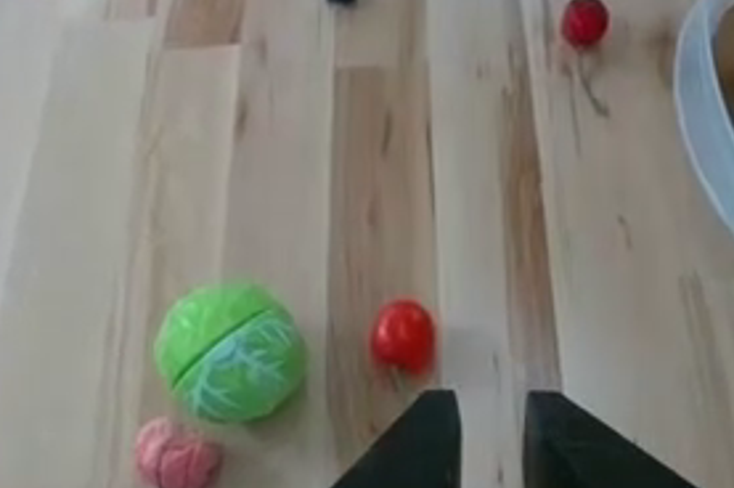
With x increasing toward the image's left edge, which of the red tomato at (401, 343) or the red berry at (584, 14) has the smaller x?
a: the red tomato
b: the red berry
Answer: b
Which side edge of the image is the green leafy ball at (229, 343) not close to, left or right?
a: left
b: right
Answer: b
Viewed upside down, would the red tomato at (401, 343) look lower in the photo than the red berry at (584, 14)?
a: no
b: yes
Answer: a
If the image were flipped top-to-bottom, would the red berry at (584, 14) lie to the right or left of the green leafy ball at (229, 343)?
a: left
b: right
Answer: b
